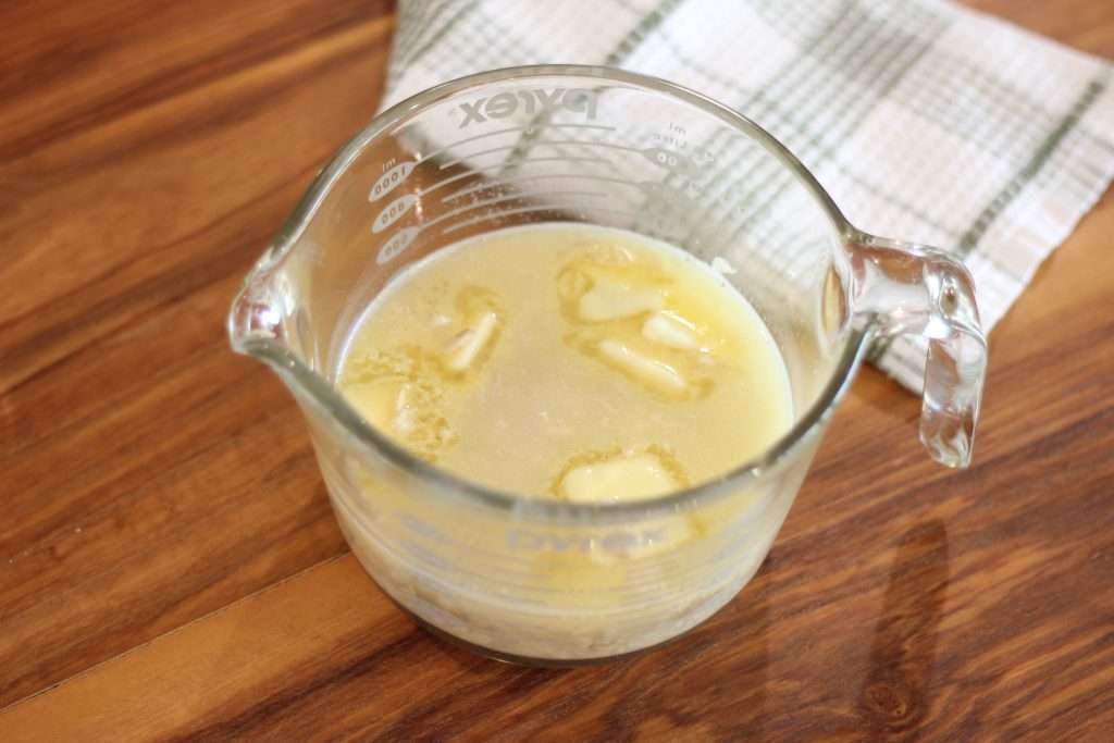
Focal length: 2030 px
the cup rim located at (504, 497) distance from the butter chunk located at (618, 480) (centimeters) = 6.9
direct distance the point at (479, 178)–the point at (995, 14) (centimeters) = 24.8
real distance the point at (33, 225) to the point at (88, 467) (centimeters) = 10.4
range to the point at (33, 225) (centimeters) = 69.2
